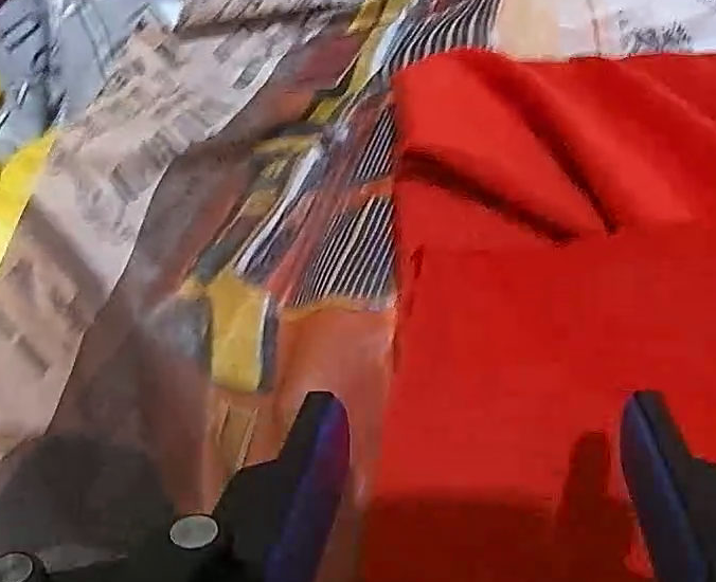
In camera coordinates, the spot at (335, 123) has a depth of 10.7 inches.
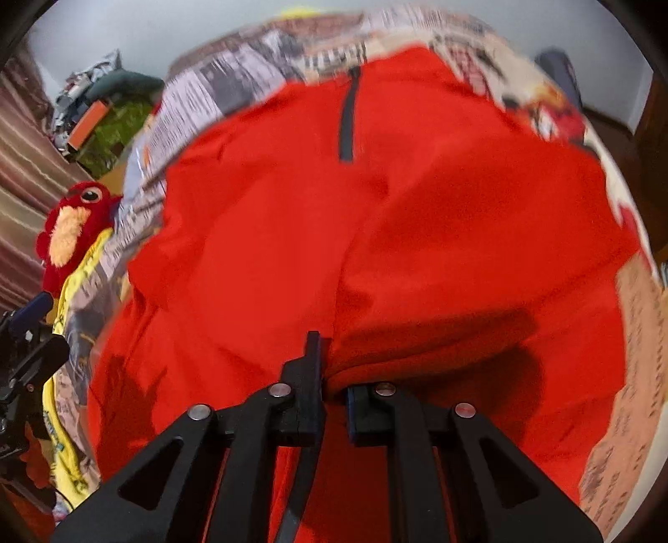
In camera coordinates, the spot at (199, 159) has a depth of 10.4 inches.
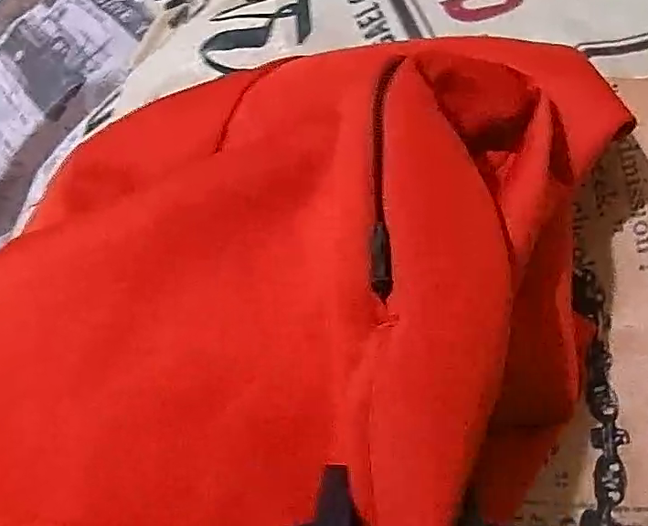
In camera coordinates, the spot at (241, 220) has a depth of 6.0 inches.
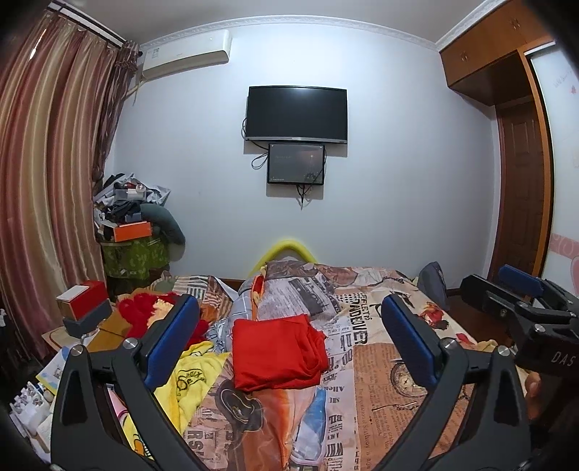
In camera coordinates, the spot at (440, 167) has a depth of 59.5 inches.
